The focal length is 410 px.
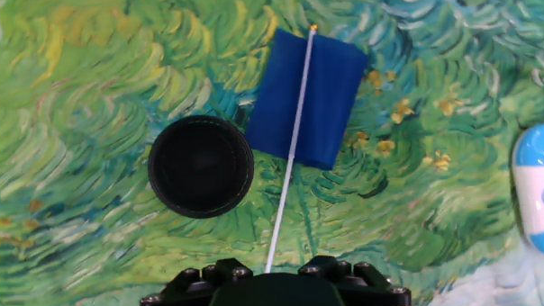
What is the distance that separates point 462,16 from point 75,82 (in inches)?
17.70

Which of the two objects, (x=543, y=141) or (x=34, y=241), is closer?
(x=34, y=241)

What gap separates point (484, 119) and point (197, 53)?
357 millimetres

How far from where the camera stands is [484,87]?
0.508 metres

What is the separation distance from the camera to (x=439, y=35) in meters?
0.495

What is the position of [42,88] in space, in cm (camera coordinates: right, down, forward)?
(-22.4, -6.3, 40.3)

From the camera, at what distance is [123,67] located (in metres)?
0.419

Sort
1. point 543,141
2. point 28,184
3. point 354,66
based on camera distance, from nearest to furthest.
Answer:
point 28,184, point 354,66, point 543,141

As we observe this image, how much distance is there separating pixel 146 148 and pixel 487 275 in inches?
17.38

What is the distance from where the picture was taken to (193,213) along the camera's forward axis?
0.352m

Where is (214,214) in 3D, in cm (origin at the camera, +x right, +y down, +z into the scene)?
(-5.0, 5.4, 35.5)

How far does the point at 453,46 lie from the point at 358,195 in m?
0.219

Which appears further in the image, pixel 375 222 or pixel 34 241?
pixel 375 222

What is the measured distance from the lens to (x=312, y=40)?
1.490 ft

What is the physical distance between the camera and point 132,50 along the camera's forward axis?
1.381 ft

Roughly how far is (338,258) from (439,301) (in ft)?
0.480

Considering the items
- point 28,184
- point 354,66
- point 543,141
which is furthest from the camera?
point 543,141

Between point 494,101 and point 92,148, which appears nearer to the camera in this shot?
point 92,148

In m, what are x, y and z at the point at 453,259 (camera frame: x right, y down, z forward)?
(0.225, 0.132, 0.500)

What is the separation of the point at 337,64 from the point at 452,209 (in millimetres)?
230

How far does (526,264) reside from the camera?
0.519 meters

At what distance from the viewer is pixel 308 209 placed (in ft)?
1.513

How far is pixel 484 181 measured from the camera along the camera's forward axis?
0.507m
